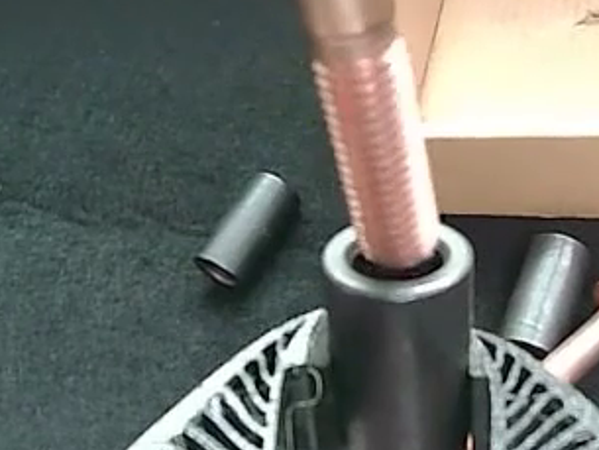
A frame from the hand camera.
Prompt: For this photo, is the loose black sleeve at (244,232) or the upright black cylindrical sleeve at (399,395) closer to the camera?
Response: The upright black cylindrical sleeve

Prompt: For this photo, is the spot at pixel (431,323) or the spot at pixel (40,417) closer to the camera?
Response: The spot at pixel (431,323)

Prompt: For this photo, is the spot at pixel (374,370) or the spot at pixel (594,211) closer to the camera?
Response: The spot at pixel (374,370)

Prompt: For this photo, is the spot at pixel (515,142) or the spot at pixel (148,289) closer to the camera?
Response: The spot at pixel (515,142)

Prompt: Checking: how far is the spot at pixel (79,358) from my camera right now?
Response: 31.0 centimeters

